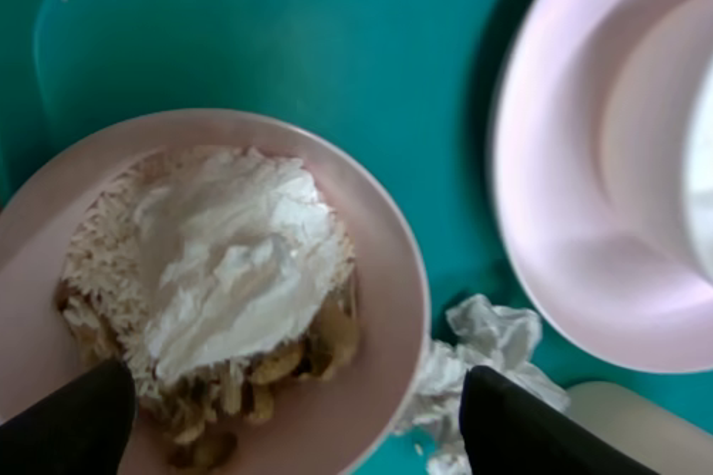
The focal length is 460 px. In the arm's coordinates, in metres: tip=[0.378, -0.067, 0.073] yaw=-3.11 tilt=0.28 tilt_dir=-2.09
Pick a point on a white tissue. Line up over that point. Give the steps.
White tissue: at (499, 330)
Spot straight below the gripper: (274, 295)
Error right in the image ≈ 0.085 m
Error up in the image ≈ -0.024 m
Image right, in the arm's axes = (cos(yaw), sin(yaw)) = (cos(-3.11), sin(-3.11)) = (-1.000, -0.032)
Image up, in the arm's axes = (-sin(yaw), cos(yaw)) = (0.032, -1.000)
Move = error right × image right + error up × image up = 0.085 × (-1.000, -0.032) + (-0.024) × (0.032, -1.000) = (-0.086, 0.021) m
Goal = tip + move = (0.378, -0.067) + (-0.086, 0.021) = (0.292, -0.046) m
Length of the move = √((-0.086)² + 0.021²) = 0.089 m
Lined up before the move (within 0.02 m)? 0.089 ≥ 0.02, so no
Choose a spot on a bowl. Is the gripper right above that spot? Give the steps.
Bowl: at (334, 417)
Spot straight below the gripper: (274, 295)
Error right in the image ≈ 0.020 m
Error up in the image ≈ -0.042 m
Image right, in the arm's axes = (cos(yaw), sin(yaw)) = (cos(-3.11), sin(-3.11)) = (-1.000, -0.032)
Image up, in the arm's axes = (-sin(yaw), cos(yaw)) = (0.032, -1.000)
Move = error right × image right + error up × image up = 0.020 × (-1.000, -0.032) + (-0.042) × (0.032, -1.000) = (-0.021, 0.041) m
Goal = tip + move = (0.378, -0.067) + (-0.021, 0.041) = (0.357, -0.026) m
Length of the move = √((-0.021)² + 0.041²) = 0.046 m
Lined up (within 0.02 m)? 0.046 ≥ 0.02, so no
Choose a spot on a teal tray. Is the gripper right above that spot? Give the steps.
Teal tray: at (352, 49)
Spot straight below the gripper: (274, 295)
Error right in the image ≈ 0.029 m
Error up in the image ≈ 0.076 m
Image right, in the arm's axes = (cos(yaw), sin(yaw)) = (cos(-3.11), sin(-3.11)) = (-1.000, -0.032)
Image up, in the arm's axes = (-sin(yaw), cos(yaw)) = (0.032, -1.000)
Move = error right × image right + error up × image up = 0.029 × (-1.000, -0.032) + 0.076 × (0.032, -1.000) = (-0.027, -0.077) m
Goal = tip + move = (0.378, -0.067) + (-0.027, -0.077) = (0.351, -0.144) m
Length of the move = √((-0.027)² + (-0.077)²) = 0.082 m
Lined up (within 0.02 m)? 0.082 ≥ 0.02, so no
